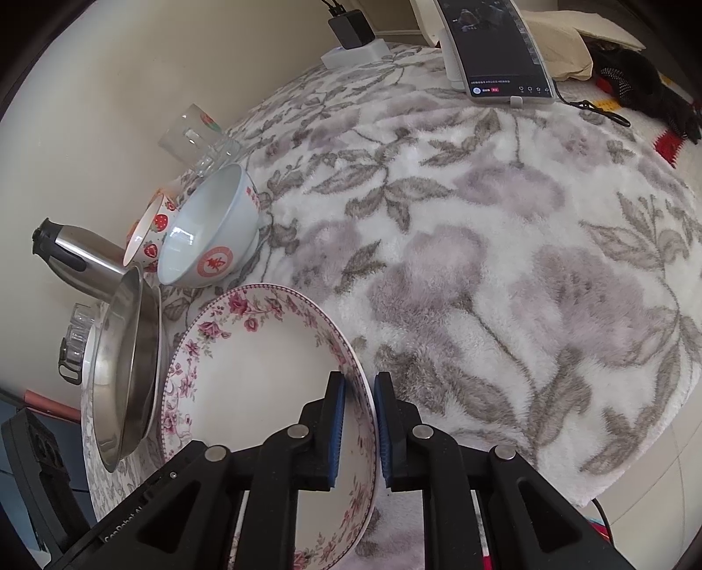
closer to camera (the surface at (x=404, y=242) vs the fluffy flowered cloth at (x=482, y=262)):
the fluffy flowered cloth at (x=482, y=262)
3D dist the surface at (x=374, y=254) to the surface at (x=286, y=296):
5.5 centimetres
